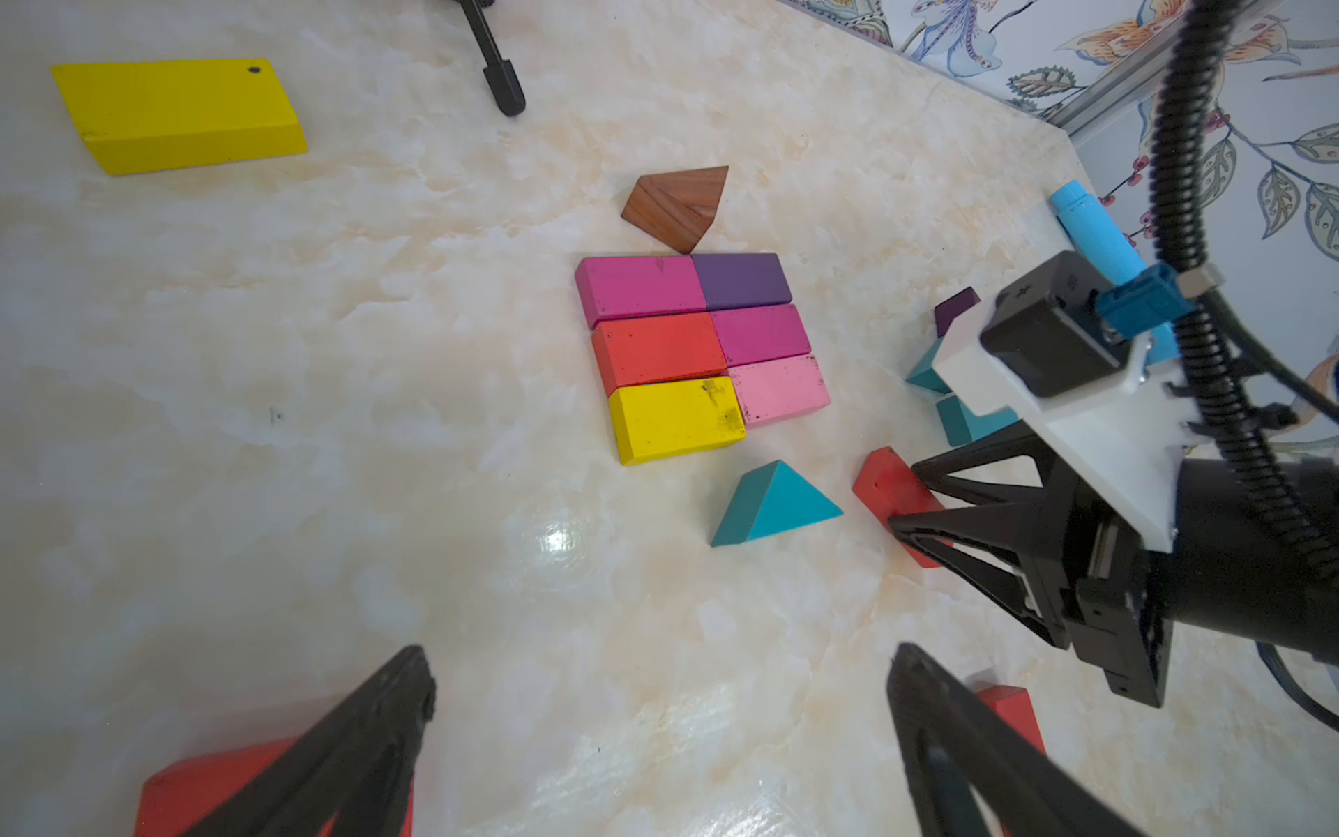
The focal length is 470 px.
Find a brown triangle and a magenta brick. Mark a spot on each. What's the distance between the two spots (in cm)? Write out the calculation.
Brown triangle: pixel (671, 201), depth: about 23.3 cm
Magenta brick: pixel (625, 286), depth: about 22.0 cm
Gap across the image: about 4.8 cm
Depth gap = 23.3 - 22.0 = 1.3 cm
Total distance = sqrt(gap across the image^2 + depth gap^2) = sqrt(4.8^2 + 1.3^2) = 5.0 cm
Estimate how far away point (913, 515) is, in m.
0.237
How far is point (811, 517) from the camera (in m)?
0.205
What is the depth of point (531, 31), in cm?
26.5
